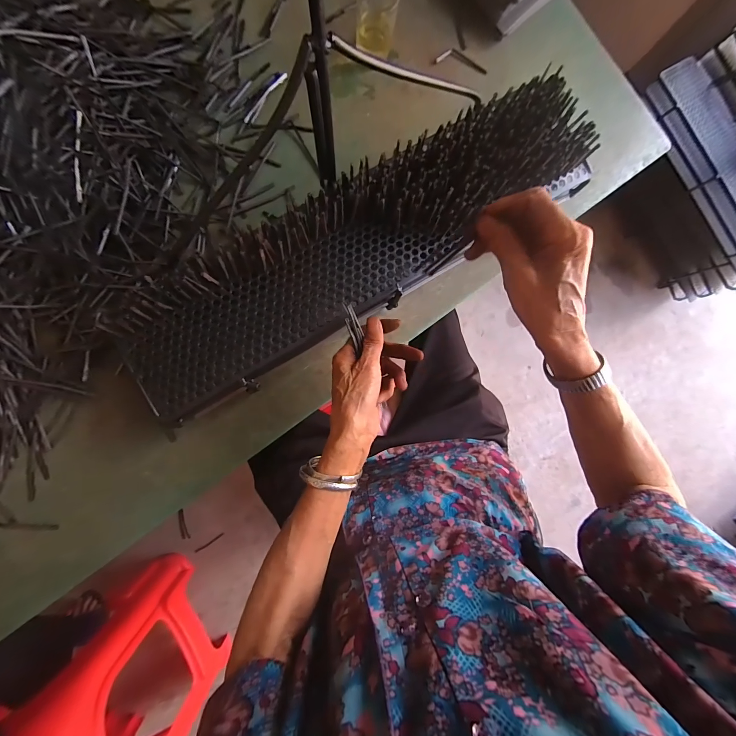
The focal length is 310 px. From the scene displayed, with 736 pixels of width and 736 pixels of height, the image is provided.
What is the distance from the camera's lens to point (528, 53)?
492 mm

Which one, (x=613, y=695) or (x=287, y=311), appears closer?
(x=613, y=695)

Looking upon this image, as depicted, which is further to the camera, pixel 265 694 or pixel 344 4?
pixel 344 4

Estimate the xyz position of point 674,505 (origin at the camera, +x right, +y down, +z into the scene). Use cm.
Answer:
(27.7, 12.5, 28.3)

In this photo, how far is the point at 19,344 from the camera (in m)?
0.388

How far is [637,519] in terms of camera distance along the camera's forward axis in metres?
0.276

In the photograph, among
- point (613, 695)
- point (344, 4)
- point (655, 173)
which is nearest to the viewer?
point (613, 695)

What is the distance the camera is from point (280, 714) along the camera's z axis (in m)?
0.227

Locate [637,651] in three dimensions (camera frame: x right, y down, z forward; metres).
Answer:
(0.163, 0.172, 0.189)

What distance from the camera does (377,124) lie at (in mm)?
471

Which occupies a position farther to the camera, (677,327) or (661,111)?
(677,327)

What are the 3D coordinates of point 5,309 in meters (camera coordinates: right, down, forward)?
(-0.429, -0.070, 0.369)

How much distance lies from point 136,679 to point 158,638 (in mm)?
103

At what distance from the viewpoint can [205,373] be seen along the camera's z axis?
34.6 cm

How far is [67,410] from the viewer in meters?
0.413

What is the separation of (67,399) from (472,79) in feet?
2.410

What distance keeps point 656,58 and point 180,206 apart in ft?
4.870

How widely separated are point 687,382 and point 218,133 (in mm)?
1685

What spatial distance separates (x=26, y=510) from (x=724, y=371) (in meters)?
2.368

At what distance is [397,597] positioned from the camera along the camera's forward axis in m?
0.263

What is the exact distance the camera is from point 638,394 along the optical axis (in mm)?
1222

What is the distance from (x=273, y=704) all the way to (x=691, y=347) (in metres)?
1.693

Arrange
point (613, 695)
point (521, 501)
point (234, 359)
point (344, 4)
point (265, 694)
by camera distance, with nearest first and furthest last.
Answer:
point (613, 695)
point (265, 694)
point (234, 359)
point (521, 501)
point (344, 4)
